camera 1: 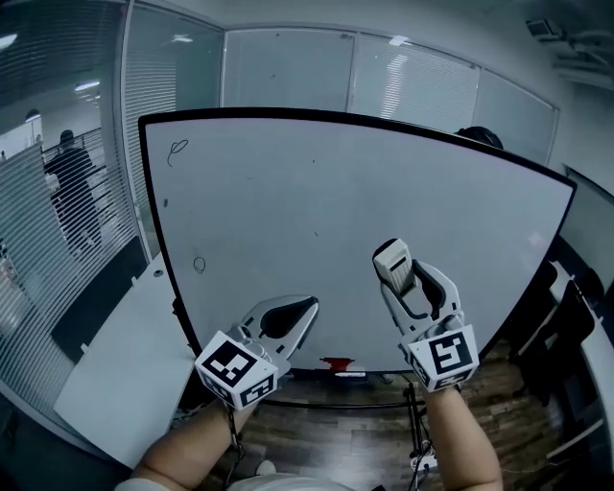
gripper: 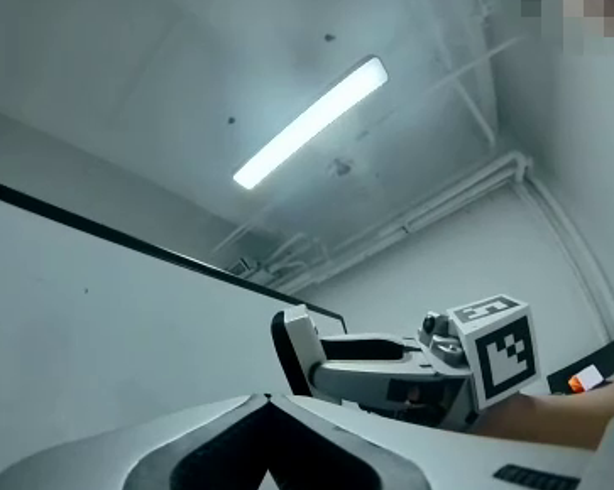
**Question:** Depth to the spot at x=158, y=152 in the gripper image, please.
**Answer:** 2.18 metres

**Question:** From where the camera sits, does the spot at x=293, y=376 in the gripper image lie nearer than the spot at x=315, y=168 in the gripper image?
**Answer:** yes

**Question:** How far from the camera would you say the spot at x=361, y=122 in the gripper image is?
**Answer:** 2.47 metres

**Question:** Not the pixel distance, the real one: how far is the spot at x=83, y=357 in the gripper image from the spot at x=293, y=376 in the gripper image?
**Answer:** 0.22 metres

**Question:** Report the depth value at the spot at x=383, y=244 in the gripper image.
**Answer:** 2.87 metres

